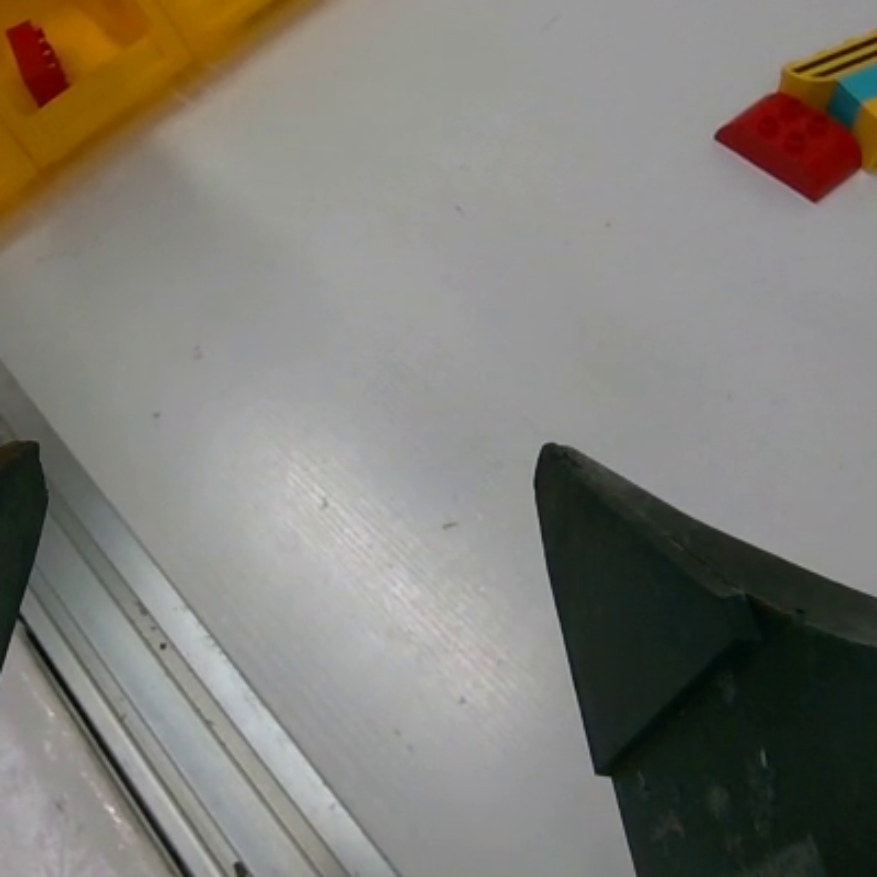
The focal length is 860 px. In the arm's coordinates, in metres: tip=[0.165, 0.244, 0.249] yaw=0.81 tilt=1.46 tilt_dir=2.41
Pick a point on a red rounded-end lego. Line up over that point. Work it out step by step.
Red rounded-end lego: at (779, 132)
Going straight down, the gripper lands at: (452, 721)
Gap right in the image ~ 0.188 m
Gap up in the image ~ 0.263 m
Image right, in the arm's axes = (cos(yaw), sin(yaw)) = (cos(0.81), sin(0.81)) = (0.689, 0.724)
Image up, in the arm's axes = (-sin(yaw), cos(yaw)) = (-0.724, 0.689)
Move = gap right * image right + gap up * image up = 0.188 * (0.689, 0.724) + 0.263 * (-0.724, 0.689) = (-0.061, 0.317) m
New position = tip + move = (0.165, 0.244) + (-0.061, 0.317) = (0.104, 0.561) m
Length of the move = sqrt((-0.061)**2 + 0.317**2) = 0.323 m
Lined up to begin with (within 0.02 m)? 0.323 >= 0.02, so no
